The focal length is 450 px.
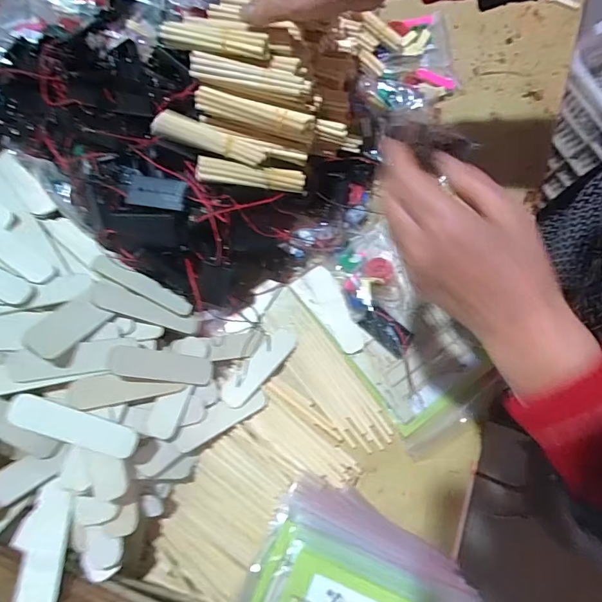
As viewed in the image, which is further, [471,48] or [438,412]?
[471,48]

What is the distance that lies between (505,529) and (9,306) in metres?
1.195

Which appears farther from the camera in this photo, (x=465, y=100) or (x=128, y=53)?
(x=465, y=100)

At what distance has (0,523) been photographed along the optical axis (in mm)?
370

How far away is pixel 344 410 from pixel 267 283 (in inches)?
6.61

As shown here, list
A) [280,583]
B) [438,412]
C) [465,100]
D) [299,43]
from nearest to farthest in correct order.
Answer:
[280,583], [299,43], [438,412], [465,100]

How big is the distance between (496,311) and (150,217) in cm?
31.0

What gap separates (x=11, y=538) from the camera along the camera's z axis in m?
0.383

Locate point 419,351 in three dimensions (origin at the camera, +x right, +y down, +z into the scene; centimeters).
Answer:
(13.3, 5.7, 50.2)

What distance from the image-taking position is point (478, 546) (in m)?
1.122

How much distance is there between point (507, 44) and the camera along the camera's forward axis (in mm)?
586

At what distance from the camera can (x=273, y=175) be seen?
0.433m

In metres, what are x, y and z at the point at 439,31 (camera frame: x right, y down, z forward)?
(0.180, -0.350, 0.579)

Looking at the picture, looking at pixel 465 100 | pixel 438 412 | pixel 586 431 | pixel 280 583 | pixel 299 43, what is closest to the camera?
pixel 586 431

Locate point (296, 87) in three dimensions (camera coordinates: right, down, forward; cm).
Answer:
(-0.4, -18.9, 39.7)

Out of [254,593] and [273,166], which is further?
[273,166]

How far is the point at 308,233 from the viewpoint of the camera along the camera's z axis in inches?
19.83

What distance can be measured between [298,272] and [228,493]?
24.9cm

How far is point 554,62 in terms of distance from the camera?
58.1cm

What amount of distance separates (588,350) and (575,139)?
2.195 feet

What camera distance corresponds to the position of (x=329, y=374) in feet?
1.637

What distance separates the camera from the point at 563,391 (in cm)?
25.5

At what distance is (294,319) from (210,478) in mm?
187
